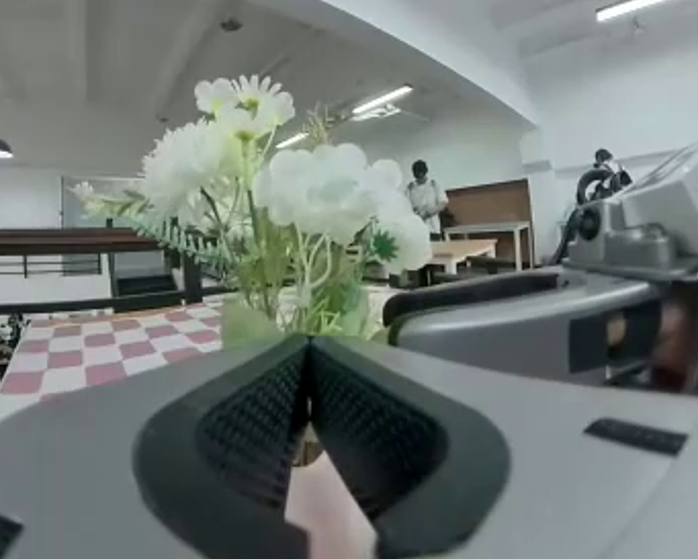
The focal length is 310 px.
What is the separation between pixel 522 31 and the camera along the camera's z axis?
3362mm

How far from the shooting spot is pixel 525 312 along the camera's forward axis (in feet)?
0.36

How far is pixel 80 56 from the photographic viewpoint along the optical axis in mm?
2491

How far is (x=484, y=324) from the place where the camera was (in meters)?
0.11

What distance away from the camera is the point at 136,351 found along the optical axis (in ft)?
1.72

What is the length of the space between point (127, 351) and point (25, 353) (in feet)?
0.70

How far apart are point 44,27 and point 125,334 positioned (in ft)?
14.61

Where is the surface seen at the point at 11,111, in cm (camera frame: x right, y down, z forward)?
(-595.2, -253.7, 290.0)

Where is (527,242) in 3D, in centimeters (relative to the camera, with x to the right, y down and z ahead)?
(292.2, -47.4, 486.2)

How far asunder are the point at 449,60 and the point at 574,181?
3.13 m

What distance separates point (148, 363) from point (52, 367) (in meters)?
0.17

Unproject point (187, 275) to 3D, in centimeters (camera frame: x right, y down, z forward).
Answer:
(-55.9, 0.7, 100.0)

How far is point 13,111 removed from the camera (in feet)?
9.60

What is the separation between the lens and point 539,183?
4.46 m

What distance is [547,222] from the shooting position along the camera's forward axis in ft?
14.96

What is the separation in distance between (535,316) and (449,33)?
3.35 m

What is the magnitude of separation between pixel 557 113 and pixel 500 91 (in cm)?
159.4

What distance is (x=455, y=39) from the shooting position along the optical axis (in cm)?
241.1
